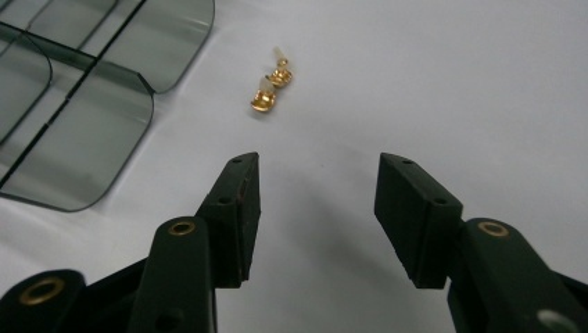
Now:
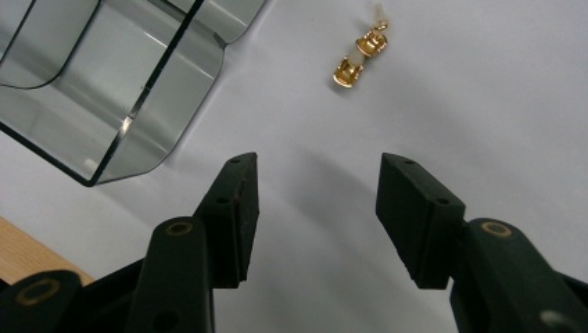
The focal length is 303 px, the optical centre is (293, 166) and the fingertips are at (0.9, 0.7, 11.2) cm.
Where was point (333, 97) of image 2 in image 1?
[255, 123]
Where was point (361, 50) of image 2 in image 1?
[271, 82]
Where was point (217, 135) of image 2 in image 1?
[151, 174]
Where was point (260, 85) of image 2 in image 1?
[189, 125]
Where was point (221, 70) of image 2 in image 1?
[152, 117]
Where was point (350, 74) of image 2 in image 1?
[266, 102]
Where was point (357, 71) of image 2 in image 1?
[271, 98]
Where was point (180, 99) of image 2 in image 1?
[112, 142]
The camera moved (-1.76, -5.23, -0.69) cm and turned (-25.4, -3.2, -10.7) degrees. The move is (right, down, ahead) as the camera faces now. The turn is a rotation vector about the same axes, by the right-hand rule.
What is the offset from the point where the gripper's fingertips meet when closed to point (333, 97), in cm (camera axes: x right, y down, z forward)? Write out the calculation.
In image 1: (255, 123)
Lens distortion: small
Without the rotation = (255, 123) rotated by (25.4, 3.2, 10.7) degrees = (291, -39)
Shift in y = -39 − 97 = -136 px
Pixels from centre = -39 − 166 = -205 px
Depth = (focal length × move down − pixels from centre × move ahead) ÷ shift = (303 × (-5.23) − (-205) × (-0.69)) ÷ (-136) = (-1584.69 − 141.45) ÷ (-136) = -1726.14 ÷ (-136) = 12.7 cm
Right of the camera = (x − centre x) × depth ÷ focal length = (333 − 293) × 12.7 ÷ 303 = 1.7 cm
Down from the camera = (y − centre y) × depth ÷ focal length = (97 − 166) × 12.7 ÷ 303 = -2.9 cm
From the fingertips = (right, down, depth) − fingertips = (1.7, -2.9, 12.7) − (0.9, 0.7, 11.2) = (0.8, -3.6, 1.5) cm
Would the fingertips close on that exact spot? no
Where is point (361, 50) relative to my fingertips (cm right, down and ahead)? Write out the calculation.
In image 1: (271, 82)
Lens distortion: small
Without the rotation = (271, 82) rotated by (25.4, 3.2, 10.7) degrees = (320, -97)
Shift in y = -97 − 50 = -147 px
Pixels from centre = -97 − 166 = -263 px
Depth = (focal length × move down − pixels from centre × move ahead) ÷ shift = (303 × (-5.23) − (-263) × (-0.69)) ÷ (-147) = (-1584.69 − 181.47) ÷ (-147) = -1766.16 ÷ (-147) = 12.0 cm
Right of the camera = (x − centre x) × depth ÷ focal length = (361 − 293) × 12.0 ÷ 303 = 2.7 cm
Down from the camera = (y − centre y) × depth ÷ focal length = (50 − 166) × 12.0 ÷ 303 = -4.6 cm
From the fingertips = (right, down, depth) − fingertips = (2.7, -4.6, 12.0) − (0.9, 0.7, 11.2) = (1.8, -5.3, 0.8) cm
Would the fingertips close on that exact spot? no
